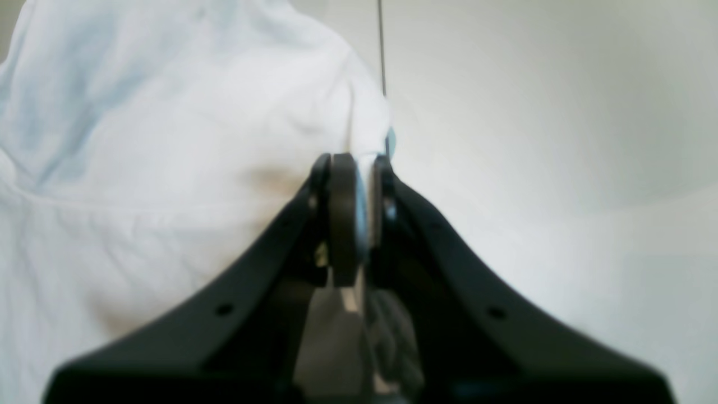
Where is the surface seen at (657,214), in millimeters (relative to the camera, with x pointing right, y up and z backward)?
(100, -4, -102)

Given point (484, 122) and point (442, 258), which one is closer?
point (442, 258)

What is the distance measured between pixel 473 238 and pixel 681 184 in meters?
0.071

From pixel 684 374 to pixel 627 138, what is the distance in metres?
0.079

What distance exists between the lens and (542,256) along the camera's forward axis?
10.6 centimetres

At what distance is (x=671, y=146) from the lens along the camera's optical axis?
0.340ft

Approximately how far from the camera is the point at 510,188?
0.110 metres

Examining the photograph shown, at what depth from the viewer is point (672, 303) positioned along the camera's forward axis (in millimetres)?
99

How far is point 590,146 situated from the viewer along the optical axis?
108mm

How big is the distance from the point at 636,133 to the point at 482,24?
0.221ft

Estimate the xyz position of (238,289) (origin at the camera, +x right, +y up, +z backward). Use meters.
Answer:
(-0.024, -0.018, -0.062)

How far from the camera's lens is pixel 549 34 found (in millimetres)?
114

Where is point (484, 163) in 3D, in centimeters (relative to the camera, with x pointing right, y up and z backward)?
(4.6, 1.4, -11.3)

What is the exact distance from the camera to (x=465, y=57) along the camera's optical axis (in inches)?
4.62

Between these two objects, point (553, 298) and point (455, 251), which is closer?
point (455, 251)

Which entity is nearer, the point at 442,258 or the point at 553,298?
the point at 442,258

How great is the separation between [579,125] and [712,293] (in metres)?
0.068

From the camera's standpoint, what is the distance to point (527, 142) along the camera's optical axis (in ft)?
0.364

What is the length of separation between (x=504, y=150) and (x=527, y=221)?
27 mm

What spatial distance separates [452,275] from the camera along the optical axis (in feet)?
0.209

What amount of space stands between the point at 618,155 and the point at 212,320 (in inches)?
5.21
